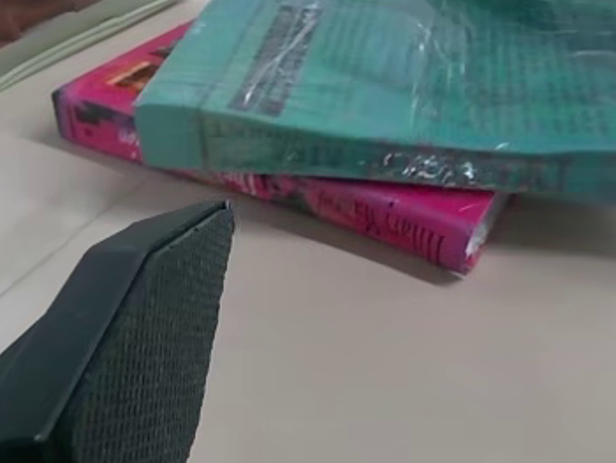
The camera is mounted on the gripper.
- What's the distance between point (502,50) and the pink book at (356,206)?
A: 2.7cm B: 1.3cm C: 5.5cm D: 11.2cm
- D
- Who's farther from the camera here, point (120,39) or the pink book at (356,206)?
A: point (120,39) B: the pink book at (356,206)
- A
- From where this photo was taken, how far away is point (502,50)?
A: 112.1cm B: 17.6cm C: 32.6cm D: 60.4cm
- C
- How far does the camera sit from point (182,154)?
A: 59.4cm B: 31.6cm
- B
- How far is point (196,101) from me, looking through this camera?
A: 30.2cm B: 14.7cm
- A
